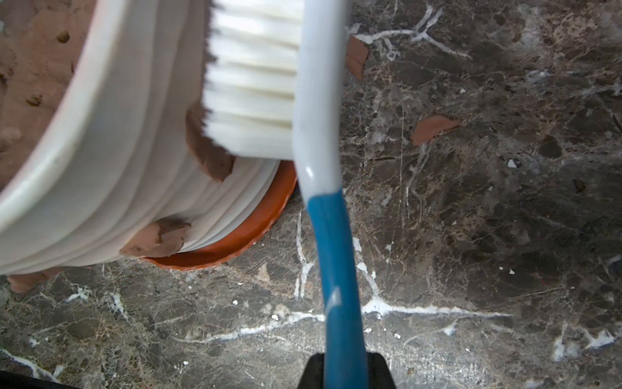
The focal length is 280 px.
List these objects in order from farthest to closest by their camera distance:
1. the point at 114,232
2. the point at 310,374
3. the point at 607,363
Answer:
the point at 607,363, the point at 114,232, the point at 310,374

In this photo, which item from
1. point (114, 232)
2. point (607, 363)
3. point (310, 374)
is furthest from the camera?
point (607, 363)

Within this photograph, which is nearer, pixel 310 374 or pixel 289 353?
pixel 310 374

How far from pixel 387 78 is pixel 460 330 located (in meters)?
0.20

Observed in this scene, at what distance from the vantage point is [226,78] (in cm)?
6.8

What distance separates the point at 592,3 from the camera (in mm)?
201

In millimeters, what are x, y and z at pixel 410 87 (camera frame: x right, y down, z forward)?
(87, -86, 235)

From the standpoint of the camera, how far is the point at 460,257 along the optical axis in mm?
211

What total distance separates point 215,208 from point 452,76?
8.23 inches

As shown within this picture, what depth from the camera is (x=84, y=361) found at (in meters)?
0.30

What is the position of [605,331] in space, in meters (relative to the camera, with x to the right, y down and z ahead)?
(0.215, 0.093, 0.177)

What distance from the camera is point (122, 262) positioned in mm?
300

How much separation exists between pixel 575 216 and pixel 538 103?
3.41 inches

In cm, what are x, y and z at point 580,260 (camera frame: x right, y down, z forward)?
(20.2, 4.6, 18.6)

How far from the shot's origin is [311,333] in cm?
23.8

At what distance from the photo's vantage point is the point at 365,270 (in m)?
0.23

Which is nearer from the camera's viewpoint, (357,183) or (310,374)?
(310,374)

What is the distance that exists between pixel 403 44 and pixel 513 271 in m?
0.20

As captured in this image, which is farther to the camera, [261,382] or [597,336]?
[261,382]

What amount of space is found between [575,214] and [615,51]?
0.12 meters

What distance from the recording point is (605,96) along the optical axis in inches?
7.56

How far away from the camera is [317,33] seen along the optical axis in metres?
0.06

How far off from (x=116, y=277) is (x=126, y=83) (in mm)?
264
